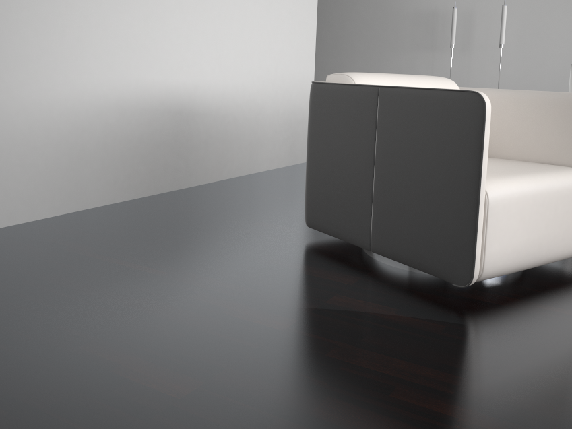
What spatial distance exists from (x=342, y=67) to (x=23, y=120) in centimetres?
400

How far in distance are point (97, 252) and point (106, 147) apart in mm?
846

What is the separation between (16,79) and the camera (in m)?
2.45

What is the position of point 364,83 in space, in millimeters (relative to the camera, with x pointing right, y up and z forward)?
(308, 515, 2288)

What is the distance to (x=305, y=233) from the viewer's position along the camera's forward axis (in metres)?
2.62

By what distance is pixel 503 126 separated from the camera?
8.10 ft

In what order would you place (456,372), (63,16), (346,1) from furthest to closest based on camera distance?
(346,1) → (63,16) → (456,372)

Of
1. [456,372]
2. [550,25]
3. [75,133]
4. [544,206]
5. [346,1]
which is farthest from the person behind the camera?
[346,1]

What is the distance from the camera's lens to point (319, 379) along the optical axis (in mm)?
1404

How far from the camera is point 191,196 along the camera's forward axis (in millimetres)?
3276

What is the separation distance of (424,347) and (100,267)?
1.13 metres

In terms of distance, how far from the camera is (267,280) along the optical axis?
2023 millimetres

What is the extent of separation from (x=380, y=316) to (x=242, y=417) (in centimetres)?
64

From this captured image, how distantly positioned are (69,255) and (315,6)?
302 centimetres

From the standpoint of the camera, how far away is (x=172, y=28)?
316 cm

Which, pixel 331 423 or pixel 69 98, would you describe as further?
pixel 69 98

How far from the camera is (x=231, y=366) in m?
1.45

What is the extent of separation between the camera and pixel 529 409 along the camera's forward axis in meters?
1.31

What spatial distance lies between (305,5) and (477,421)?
12.0 ft

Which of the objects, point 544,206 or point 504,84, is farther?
point 504,84

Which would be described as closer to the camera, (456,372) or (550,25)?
(456,372)

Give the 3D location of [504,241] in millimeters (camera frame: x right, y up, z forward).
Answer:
(693, -84, 1891)

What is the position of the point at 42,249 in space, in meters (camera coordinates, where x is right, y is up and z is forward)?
(-0.91, -0.13, 2.26)
